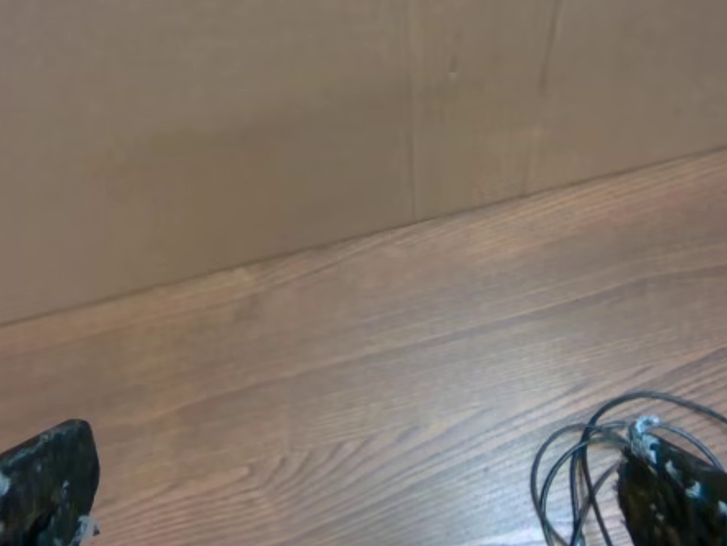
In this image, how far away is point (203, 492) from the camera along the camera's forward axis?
0.568m

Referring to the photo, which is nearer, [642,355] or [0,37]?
[0,37]

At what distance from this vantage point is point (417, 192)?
0.662 meters

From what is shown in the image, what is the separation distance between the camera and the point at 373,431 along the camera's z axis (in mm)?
578

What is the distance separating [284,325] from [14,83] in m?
0.367

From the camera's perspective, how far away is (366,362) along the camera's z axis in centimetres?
62.0

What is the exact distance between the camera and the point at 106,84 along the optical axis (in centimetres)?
46.3

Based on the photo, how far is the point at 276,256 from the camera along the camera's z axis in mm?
711

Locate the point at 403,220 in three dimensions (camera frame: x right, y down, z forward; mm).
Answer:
(51, -69, 700)

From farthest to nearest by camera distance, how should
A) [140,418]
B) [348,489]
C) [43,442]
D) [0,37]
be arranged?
[140,418], [348,489], [0,37], [43,442]

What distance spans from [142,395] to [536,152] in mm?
553

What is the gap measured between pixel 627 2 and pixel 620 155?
0.746 ft

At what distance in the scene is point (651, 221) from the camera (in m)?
0.665

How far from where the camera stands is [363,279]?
0.677 metres

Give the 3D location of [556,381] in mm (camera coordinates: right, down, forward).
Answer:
(209, 118, 579)

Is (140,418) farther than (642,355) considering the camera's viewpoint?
Yes

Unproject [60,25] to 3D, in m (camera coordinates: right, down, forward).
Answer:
(-0.237, -0.193, 0.413)

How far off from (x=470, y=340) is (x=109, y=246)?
43.7 centimetres

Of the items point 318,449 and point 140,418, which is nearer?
point 318,449

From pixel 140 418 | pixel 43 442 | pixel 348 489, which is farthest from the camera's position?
pixel 140 418

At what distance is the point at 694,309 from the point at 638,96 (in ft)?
0.818

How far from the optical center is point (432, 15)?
18.46 inches

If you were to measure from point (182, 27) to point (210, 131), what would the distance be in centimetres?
11.0
